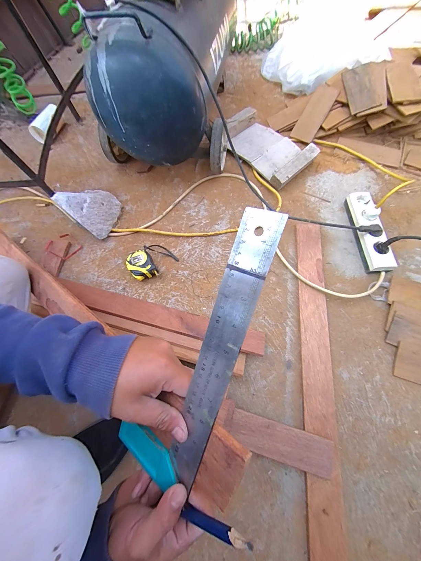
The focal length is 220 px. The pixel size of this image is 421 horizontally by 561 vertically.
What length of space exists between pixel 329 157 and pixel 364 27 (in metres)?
0.906

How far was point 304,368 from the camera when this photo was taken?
496 millimetres

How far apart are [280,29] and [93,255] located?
134.2 centimetres

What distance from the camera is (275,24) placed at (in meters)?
1.028

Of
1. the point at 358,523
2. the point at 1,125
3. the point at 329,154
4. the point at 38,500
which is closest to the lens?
the point at 38,500

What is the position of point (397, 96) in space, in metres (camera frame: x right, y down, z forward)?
(0.571, -0.559, 0.663)

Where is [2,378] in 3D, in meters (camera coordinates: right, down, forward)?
(-0.207, 0.097, 0.216)

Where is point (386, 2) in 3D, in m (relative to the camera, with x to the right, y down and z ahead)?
(0.981, -1.548, 1.213)

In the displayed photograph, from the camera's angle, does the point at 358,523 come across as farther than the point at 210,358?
Yes

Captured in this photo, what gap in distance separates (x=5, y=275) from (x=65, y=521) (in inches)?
16.20

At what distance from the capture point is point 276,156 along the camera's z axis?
2.379 feet

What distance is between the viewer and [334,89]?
75.5 centimetres

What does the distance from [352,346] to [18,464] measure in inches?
23.70

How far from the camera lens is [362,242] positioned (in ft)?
1.930

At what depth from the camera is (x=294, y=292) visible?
1.887ft

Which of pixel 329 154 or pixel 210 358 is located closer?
pixel 210 358

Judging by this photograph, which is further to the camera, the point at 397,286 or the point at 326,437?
the point at 397,286

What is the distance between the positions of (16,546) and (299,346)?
20.21 inches

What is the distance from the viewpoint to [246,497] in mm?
424

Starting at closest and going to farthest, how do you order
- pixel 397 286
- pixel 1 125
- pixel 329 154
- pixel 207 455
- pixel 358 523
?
pixel 207 455, pixel 358 523, pixel 397 286, pixel 329 154, pixel 1 125

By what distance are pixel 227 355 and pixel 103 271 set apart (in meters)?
0.549

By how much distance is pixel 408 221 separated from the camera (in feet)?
2.103

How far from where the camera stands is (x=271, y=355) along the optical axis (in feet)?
1.706
